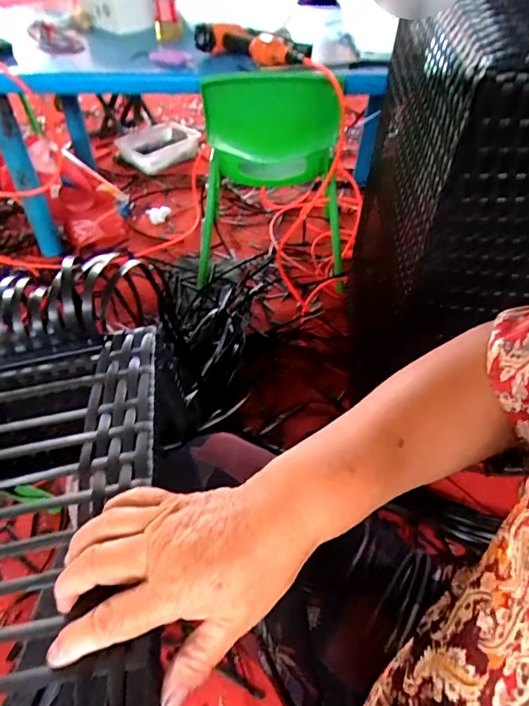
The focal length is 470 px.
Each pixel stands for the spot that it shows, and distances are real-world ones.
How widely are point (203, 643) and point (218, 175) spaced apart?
1041 millimetres

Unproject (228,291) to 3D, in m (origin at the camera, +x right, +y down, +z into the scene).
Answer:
(-0.091, -0.155, 1.176)

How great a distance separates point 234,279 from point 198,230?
227 millimetres

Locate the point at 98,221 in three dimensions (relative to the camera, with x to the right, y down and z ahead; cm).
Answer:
(-47.5, -37.6, 133.2)

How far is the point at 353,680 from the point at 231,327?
80.4 centimetres

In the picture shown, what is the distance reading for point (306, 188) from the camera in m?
1.433

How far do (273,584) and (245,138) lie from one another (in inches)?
38.73

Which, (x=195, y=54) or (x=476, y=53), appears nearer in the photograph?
(x=476, y=53)

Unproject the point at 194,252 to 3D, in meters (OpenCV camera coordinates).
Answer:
(-0.200, -0.284, 1.320)

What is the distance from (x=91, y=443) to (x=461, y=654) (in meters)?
0.274

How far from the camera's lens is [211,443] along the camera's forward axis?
1.447ft

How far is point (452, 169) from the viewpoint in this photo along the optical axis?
45.1cm

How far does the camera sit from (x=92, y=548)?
10.52 inches

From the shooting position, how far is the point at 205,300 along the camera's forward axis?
1170 mm

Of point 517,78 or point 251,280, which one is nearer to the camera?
point 517,78

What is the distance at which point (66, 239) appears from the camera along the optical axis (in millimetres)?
1335

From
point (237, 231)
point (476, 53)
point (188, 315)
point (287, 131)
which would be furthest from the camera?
point (237, 231)

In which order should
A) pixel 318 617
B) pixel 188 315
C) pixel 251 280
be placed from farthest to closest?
pixel 251 280, pixel 188 315, pixel 318 617

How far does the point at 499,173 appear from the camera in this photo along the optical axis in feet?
1.485

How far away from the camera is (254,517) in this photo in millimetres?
265

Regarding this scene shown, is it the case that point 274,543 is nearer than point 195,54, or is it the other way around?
point 274,543

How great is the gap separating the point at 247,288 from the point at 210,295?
102 mm

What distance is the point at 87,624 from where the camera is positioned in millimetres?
246
